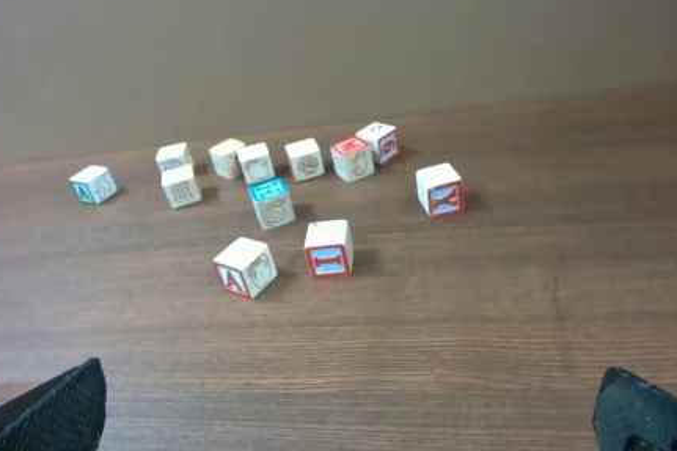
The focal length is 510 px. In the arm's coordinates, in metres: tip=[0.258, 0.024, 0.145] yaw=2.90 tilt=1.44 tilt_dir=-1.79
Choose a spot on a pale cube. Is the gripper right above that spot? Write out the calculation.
Pale cube: at (440, 183)
Spot straight below the gripper: below the picture
Offset right in the picture ~ 0.048 m
Offset up in the picture ~ 0.287 m
Picture right, in the arm's axes = (cos(yaw), sin(yaw)) = (cos(2.90), sin(2.90)) = (-0.971, 0.239)
Picture up, in the arm's axes = (-sin(yaw), cos(yaw)) = (-0.239, -0.971)
Move = offset right * picture right + offset up * picture up = 0.048 * (-0.971, 0.239) + 0.287 * (-0.239, -0.971) = (-0.115, -0.267) m
New position = tip + move = (0.258, 0.024) + (-0.115, -0.267) = (0.143, -0.243) m
Distance to move = sqrt((-0.115)**2 + (-0.267)**2) = 0.291 m
Lined up (within 0.02 m)? 0.291 >= 0.02, so no
